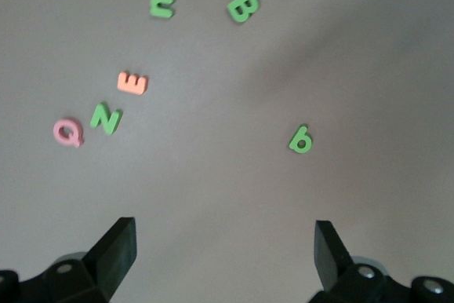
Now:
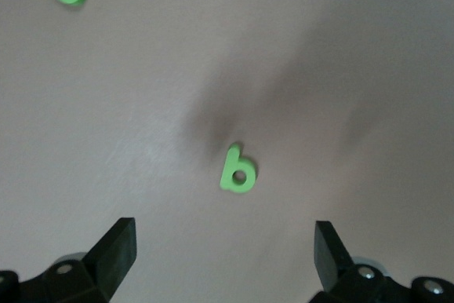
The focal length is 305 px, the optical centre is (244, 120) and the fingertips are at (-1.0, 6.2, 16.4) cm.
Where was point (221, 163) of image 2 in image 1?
[292, 134]
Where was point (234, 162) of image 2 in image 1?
[302, 135]
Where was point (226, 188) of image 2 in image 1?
[292, 148]
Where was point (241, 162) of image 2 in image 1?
[305, 135]
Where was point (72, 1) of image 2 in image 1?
[241, 21]
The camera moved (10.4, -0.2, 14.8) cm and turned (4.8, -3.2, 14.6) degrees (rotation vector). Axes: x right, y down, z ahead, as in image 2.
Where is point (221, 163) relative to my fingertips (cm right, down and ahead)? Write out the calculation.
In image 1: (292, 134)
Lens distortion: small
With the camera's turn undone = (292, 134) rotated by (-4.8, 3.2, -14.6) degrees = (315, 145)
Parallax in x = 315 - 221 = 94 px
Pixels from centre = 315 - 244 = 71 px
Depth = (focal length · move right - pixels from centre · move ahead) / parallax = (305 · 10.4 - 71 · 14.8) / 94 = (3172 - 1050.8) / 94 = 2121.2 / 94 = 22.6 cm
Right of the camera = (x - centre x) · depth / focal length = (221 - 244) · 22.6 / 305 = -1.7 cm
Down from the camera = (y - centre y) · depth / focal length = (163 - 120) · 22.6 / 305 = 3.2 cm
From the fingertips = (right, down, depth) - fingertips = (-1.7, 3.2, 22.6) - (-1.0, 6.2, 16.4) = (-0.7, -3.0, 6.2) cm
If I closed now, would that point be between the fingertips? no
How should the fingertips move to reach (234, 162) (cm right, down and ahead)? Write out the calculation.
In image 1: (302, 135)
Lens distortion: small
With the camera's turn undone = (302, 135) rotated by (-4.8, 3.2, -14.6) degrees = (325, 143)
Parallax in x = 325 - 234 = 91 px
Pixels from centre = 325 - 244 = 81 px
Depth = (focal length · move right - pixels from centre · move ahead) / parallax = (305 · 10.4 - 81 · 14.8) / 91 = (3172 - 1198.8) / 91 = 1973.2 / 91 = 21.7 cm
Right of the camera = (x - centre x) · depth / focal length = (234 - 244) · 21.7 / 305 = -0.7 cm
Down from the camera = (y - centre y) · depth / focal length = (162 - 120) · 21.7 / 305 = 3.0 cm
From the fingertips = (right, down, depth) - fingertips = (-0.7, 3.0, 21.7) - (-1.0, 6.2, 16.4) = (0.3, -3.2, 5.3) cm
If I closed now, would that point be between the fingertips? no
